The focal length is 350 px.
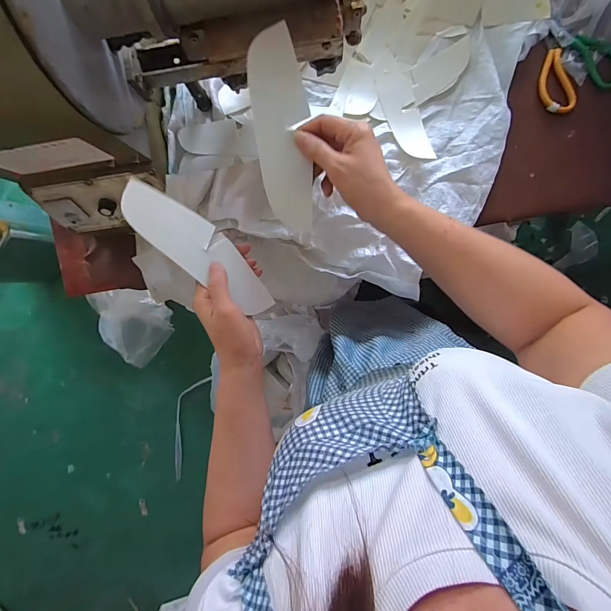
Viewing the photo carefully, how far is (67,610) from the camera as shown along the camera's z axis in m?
1.513

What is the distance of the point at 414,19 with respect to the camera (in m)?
0.572

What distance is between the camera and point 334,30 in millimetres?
379

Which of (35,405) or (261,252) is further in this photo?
(35,405)

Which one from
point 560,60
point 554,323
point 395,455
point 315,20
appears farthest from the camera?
point 560,60

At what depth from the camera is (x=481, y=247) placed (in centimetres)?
33.7

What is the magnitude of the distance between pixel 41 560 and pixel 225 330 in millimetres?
1864

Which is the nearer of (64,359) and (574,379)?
(574,379)

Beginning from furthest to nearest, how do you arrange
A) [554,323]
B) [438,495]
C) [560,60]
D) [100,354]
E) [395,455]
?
1. [100,354]
2. [560,60]
3. [554,323]
4. [395,455]
5. [438,495]

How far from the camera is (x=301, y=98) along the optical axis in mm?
359

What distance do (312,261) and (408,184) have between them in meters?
0.204

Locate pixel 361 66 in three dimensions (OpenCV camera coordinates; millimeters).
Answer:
(93, -399, 579)

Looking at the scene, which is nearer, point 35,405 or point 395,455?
point 395,455

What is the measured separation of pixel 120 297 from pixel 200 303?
97.9 centimetres

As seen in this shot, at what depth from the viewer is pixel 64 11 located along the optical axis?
0.342 m

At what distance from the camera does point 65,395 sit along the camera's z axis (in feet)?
4.754

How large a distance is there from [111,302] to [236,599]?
1147 millimetres

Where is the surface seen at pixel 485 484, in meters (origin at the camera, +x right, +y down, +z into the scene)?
(0.101, 0.100, 0.194)

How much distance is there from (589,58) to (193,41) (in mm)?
632

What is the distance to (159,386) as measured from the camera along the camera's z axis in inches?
57.05

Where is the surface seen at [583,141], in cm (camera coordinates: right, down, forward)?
(47.7, -28.1, 59.4)

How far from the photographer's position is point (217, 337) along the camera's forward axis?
368 millimetres

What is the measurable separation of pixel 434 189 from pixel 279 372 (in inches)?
33.73
